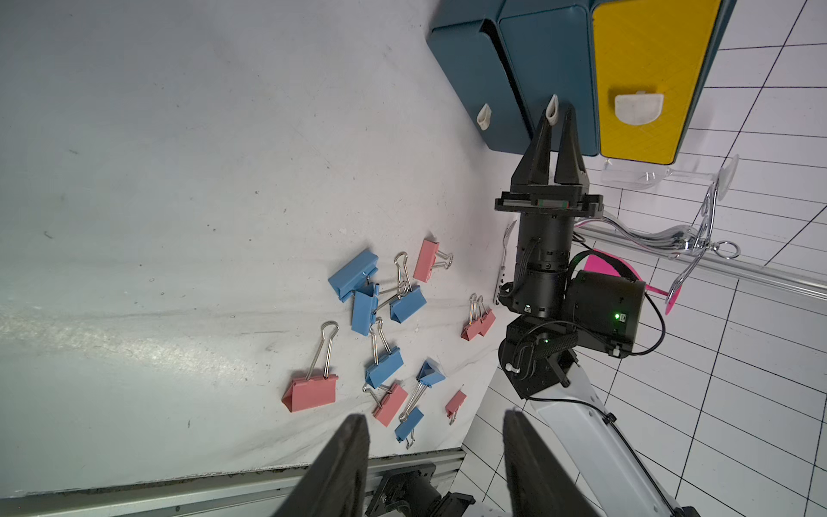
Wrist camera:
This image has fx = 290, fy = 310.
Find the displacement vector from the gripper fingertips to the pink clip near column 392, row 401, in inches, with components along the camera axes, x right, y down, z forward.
[-2.0, 5.5, 12.7]
